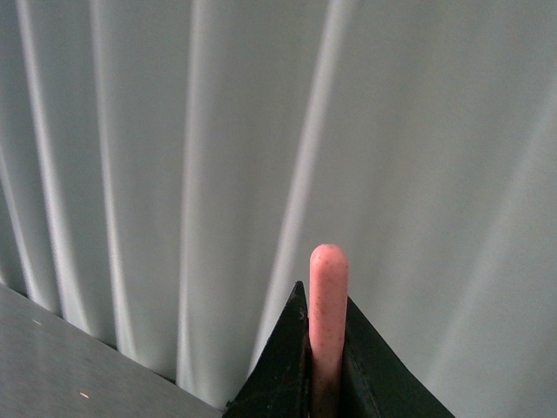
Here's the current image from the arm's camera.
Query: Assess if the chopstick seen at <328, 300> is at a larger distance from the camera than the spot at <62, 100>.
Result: no
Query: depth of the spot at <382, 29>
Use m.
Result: 0.282m
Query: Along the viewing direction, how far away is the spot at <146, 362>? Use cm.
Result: 60.6cm
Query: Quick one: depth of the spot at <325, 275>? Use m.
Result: 0.072m
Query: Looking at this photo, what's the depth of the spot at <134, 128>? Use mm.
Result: 433mm
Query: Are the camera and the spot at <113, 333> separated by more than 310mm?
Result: yes
